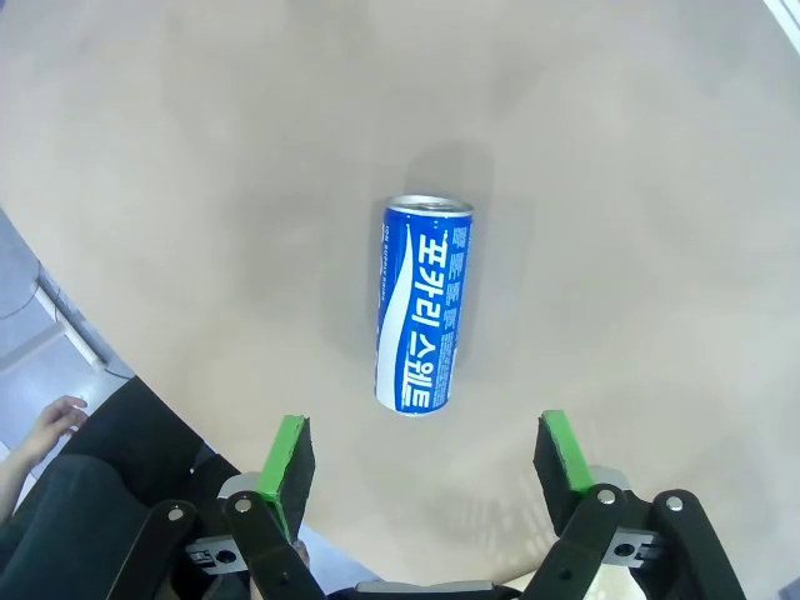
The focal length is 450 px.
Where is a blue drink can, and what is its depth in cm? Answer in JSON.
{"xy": [426, 236], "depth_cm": 24.0}
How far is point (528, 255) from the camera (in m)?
0.284
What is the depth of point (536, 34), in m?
0.230
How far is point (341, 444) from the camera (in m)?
0.369
